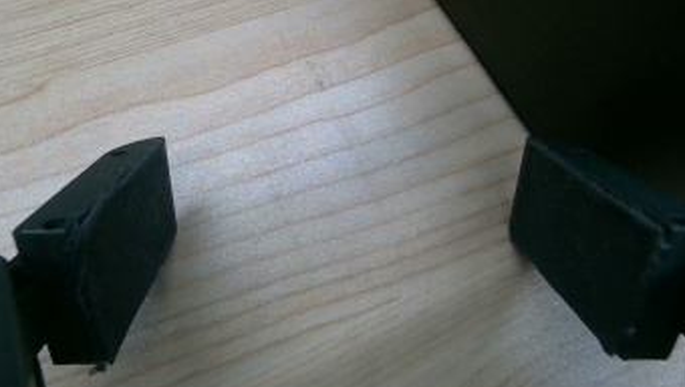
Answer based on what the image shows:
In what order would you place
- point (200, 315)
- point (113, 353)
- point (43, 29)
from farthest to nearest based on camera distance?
point (43, 29)
point (200, 315)
point (113, 353)

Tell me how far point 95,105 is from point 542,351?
120 millimetres

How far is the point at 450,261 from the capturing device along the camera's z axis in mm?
101

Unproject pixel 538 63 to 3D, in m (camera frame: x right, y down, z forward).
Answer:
(0.044, -0.030, 0.101)

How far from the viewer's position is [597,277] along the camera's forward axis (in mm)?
73

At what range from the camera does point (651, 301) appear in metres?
0.066

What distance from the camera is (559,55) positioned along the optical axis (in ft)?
0.310

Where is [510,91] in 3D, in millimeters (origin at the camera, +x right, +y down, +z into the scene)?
(43, -26, 114)

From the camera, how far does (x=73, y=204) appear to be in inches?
2.40

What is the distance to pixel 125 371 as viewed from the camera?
8.6cm

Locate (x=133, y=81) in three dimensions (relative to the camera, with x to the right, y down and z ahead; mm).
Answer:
(-56, -30, 112)

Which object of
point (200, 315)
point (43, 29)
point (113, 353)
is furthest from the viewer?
point (43, 29)

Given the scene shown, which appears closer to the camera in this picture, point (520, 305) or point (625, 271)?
point (625, 271)

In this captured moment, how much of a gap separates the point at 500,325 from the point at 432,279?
1.7 centimetres

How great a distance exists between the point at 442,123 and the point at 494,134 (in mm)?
14

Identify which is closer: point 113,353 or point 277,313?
point 113,353

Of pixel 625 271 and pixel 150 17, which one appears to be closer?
pixel 625 271

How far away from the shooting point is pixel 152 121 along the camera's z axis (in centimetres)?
10.8

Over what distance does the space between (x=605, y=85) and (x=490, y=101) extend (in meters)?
0.033

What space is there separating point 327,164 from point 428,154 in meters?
0.025

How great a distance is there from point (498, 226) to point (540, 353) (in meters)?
0.028

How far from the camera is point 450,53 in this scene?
0.123 metres

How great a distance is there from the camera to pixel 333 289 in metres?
0.096
